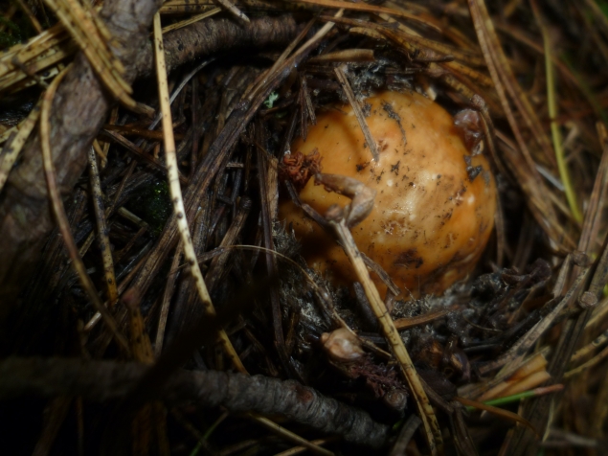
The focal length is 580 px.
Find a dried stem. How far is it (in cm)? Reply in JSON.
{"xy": [177, 191], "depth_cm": 9.0}
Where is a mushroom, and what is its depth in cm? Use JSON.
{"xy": [408, 194], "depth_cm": 10.1}
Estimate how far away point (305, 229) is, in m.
0.104
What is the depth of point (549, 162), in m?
0.136
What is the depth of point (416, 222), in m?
0.102
